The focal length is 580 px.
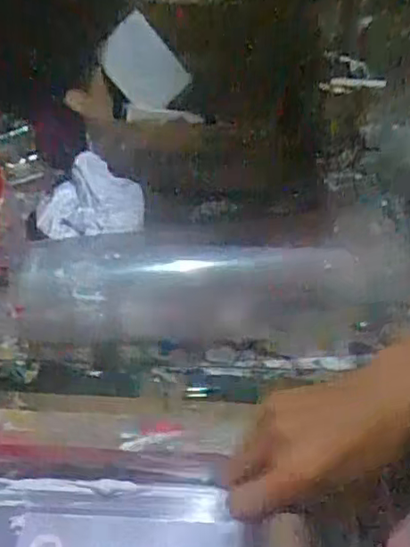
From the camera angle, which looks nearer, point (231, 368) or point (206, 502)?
point (206, 502)

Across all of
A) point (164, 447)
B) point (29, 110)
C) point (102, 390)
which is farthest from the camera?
point (29, 110)

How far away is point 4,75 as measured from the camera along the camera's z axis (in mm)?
640

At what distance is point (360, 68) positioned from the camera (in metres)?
0.653

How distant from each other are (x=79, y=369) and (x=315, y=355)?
0.216m

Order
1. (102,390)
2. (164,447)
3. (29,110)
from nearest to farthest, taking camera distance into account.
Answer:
(164,447) → (102,390) → (29,110)

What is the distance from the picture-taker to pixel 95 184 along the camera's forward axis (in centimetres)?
63.6

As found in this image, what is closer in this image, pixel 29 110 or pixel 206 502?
pixel 206 502

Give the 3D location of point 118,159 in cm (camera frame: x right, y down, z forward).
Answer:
(-10.5, -13.6, 73.6)

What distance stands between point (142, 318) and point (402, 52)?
40.3 centimetres

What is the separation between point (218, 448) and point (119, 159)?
431 millimetres

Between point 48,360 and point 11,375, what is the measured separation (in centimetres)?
3.6

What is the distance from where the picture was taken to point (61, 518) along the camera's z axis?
41.5cm

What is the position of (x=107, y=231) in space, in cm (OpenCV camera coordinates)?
(-10.2, -4.2, 61.6)

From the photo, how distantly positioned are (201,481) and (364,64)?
46.9 cm

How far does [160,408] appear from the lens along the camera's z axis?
1.591 feet

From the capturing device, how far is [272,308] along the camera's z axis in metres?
0.546

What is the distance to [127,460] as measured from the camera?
1.382ft

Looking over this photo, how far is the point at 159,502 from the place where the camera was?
424 millimetres

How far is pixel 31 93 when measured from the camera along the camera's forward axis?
0.654m

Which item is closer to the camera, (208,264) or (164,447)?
(164,447)

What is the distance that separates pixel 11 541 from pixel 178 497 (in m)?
0.127

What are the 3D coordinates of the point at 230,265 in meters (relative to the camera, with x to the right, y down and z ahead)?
(0.023, -0.006, 0.532)
